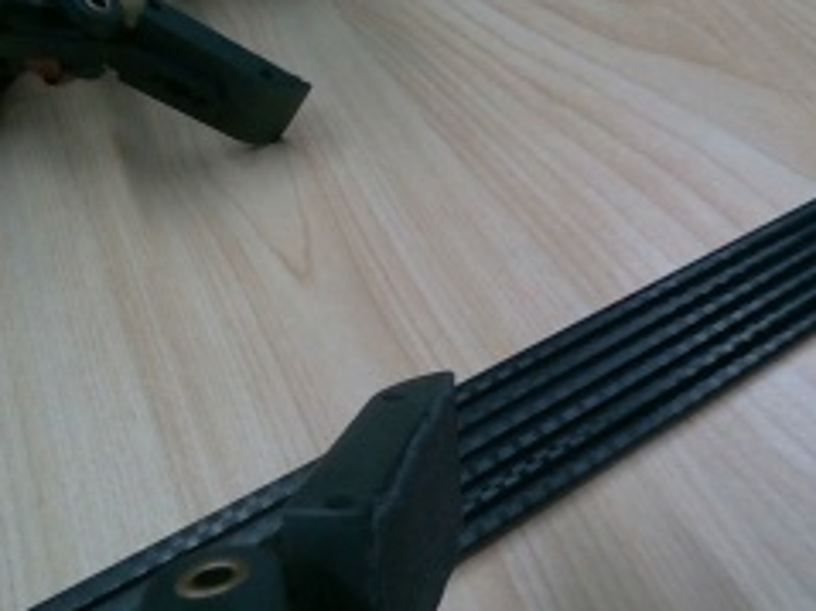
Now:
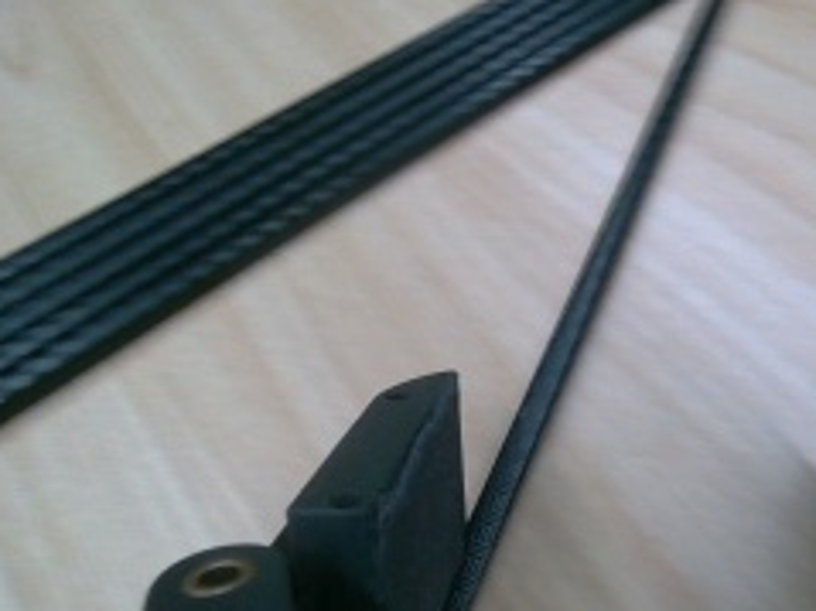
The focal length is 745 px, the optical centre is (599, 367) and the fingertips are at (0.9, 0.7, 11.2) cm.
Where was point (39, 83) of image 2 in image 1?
[315, 288]
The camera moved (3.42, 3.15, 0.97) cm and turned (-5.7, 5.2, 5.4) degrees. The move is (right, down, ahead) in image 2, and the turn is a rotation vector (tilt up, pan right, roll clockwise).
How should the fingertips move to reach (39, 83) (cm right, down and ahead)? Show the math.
Same point in image 1: (315, 288)
Lens distortion: small
Without the rotation = (315, 288) rotated by (5.7, -5.2, -5.4) degrees = (220, 239)
Shift in x = 220 - 39 = 181 px
Pixels from centre = 220 - 599 = -379 px
Depth = (focal length * move right - pixels from centre * move ahead) / shift = (745 * 3.42 - (-379) * 0.97) / 181 = (2547.9 - (-367.63)) / 181 = 2915.53 / 181 = 16.1 cm
Right of the camera: about -12.3 cm
Down from the camera: about -6.2 cm
Offset = (right, down, depth) - fingertips = (-12.3, -6.2, 16.1) - (0.9, 0.7, 11.2) = (-13.2, -6.9, 4.9) cm
Is that point where the fingertips would close? no
